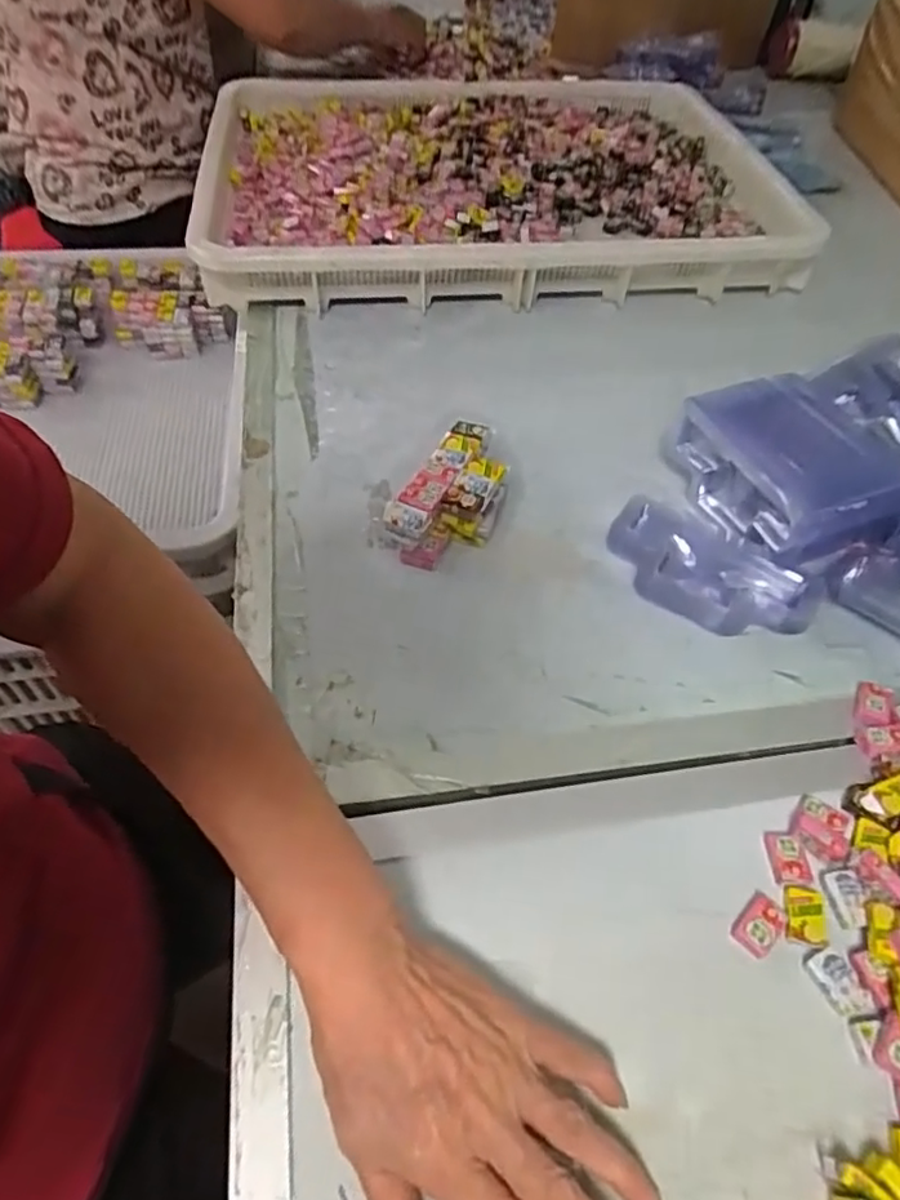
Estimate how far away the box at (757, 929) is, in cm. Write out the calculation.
Endpoints: (776, 903), (741, 948)
Actual size: about 2.8 cm
Apparent size = sqrt((776 - 741)^2 + (948 - 903)^2) = 57 px
Focal length: about 720 px
Distance = focal length * actual size / apparent size = 720 * 2.8 / 57 = 35.4 cm
